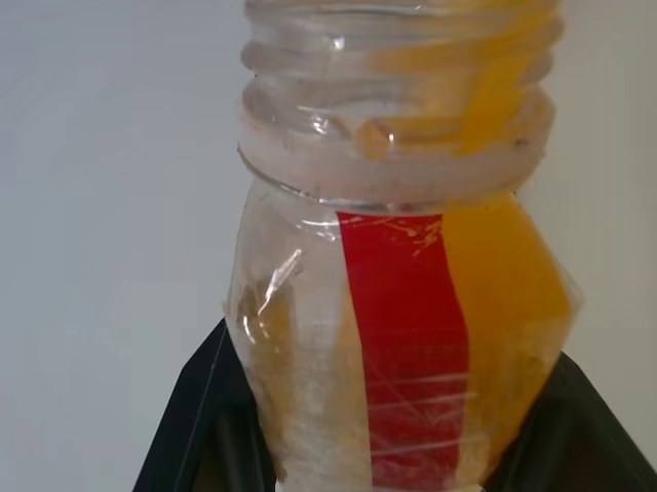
Input: What distance is point [362, 456] from the camera at?
A) 11.4 centimeters
B) 3.7 centimeters
C) 6.5 centimeters
Output: C
Input: Camera distance of point [580, 372]?
A) 13.4 centimeters
B) 7.4 centimeters
C) 24.3 centimeters
D) 44.1 centimeters
Output: B
Input: Is the separation between point [608, 424] and the camera under 3 centimeters?
A) Yes
B) No
Output: B
Input: Guess how far point [492, 473] is from the lens.
A) 6.6 centimeters
B) 3.1 centimeters
C) 14.0 centimeters
Output: A
Input: Estimate depth: point [319, 457].
A) 1.6 centimeters
B) 3.3 centimeters
C) 6.5 centimeters
D) 0.8 centimeters
Output: C
